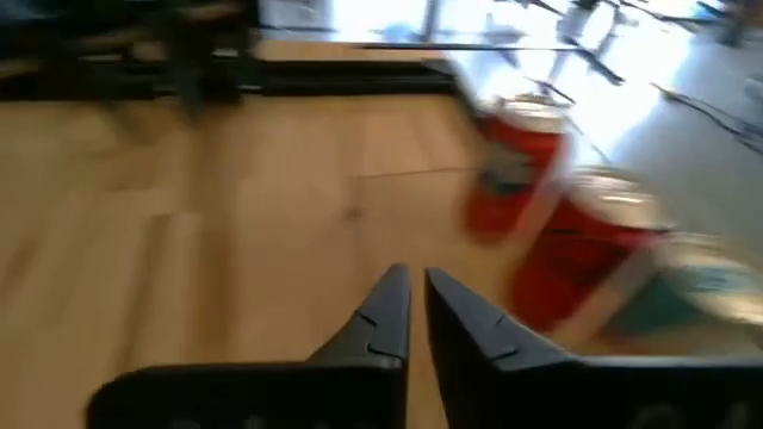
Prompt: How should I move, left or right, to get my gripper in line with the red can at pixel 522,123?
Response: My answer: right.

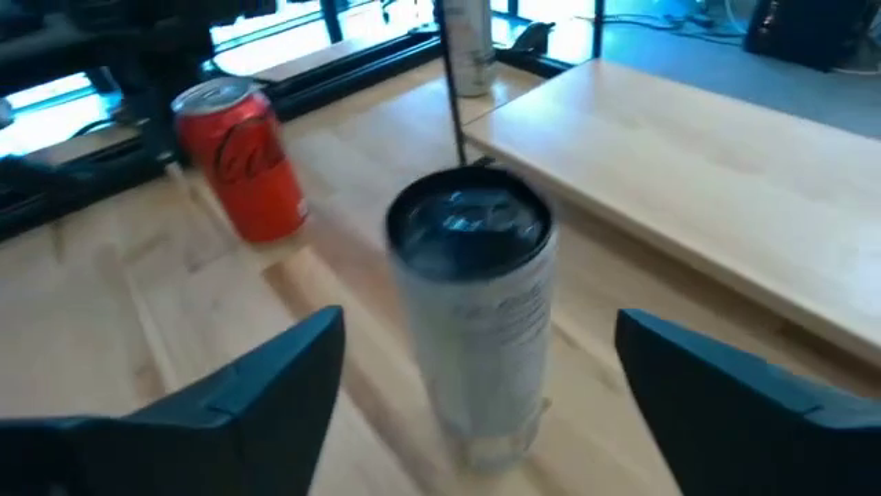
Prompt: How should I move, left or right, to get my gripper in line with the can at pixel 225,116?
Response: My answer: left.

